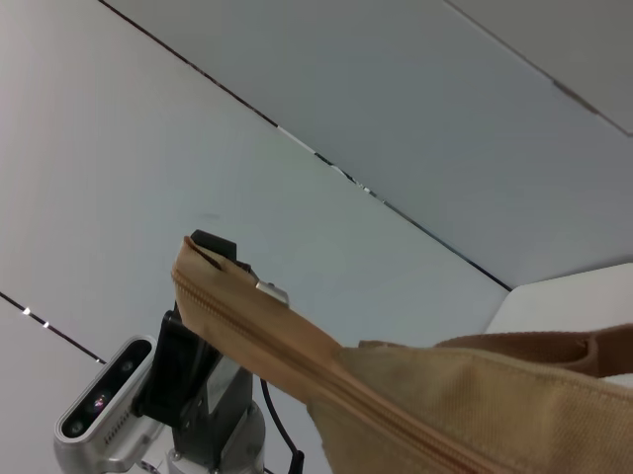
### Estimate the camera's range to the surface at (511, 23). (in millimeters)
475

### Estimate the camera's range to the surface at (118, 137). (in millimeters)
824

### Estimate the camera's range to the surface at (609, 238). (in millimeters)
638

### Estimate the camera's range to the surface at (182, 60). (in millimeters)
858

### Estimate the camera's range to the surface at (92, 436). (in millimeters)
324

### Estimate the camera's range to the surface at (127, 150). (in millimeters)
823

